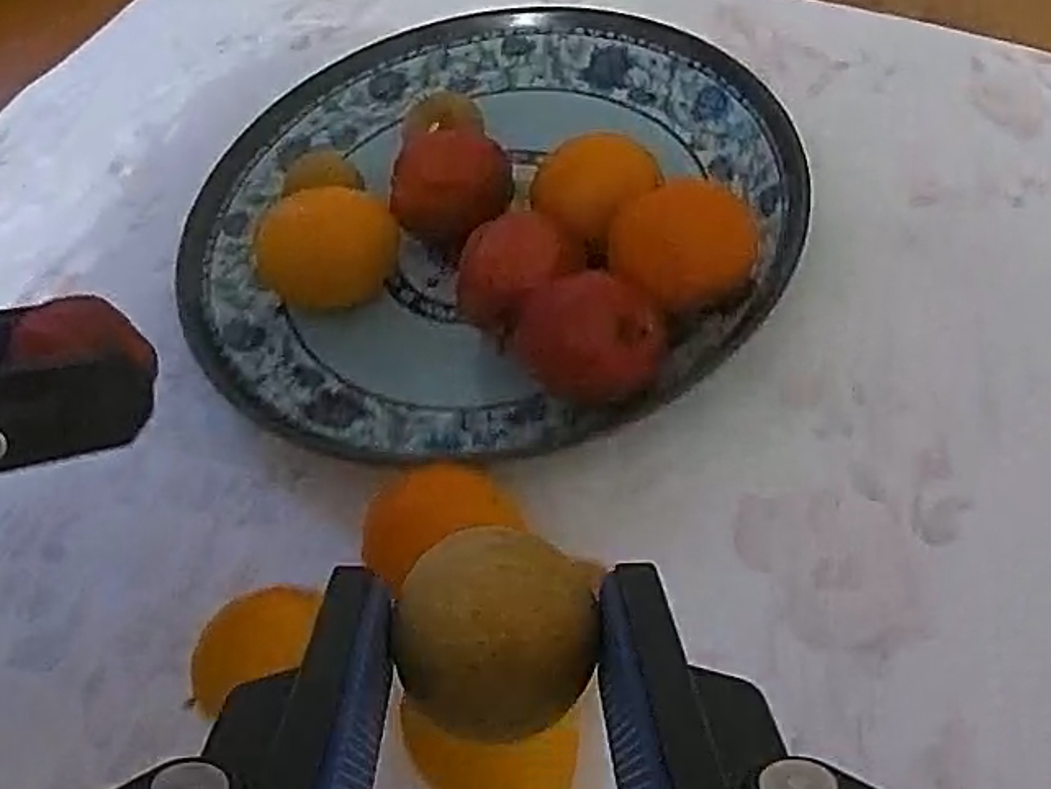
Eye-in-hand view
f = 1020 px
Question: Work out the camera-relative left/right, up/down and forward/back move that takes the brownish-green round fruit seen at (493,637) to the spot where the plate seen at (393,378) is.
Answer: 26 millimeters left; 23 millimeters up; 145 millimeters forward.

Question: is the plate seen at (393,378) too wide for a gripper opening of 80 millimeters?
Answer: Yes.

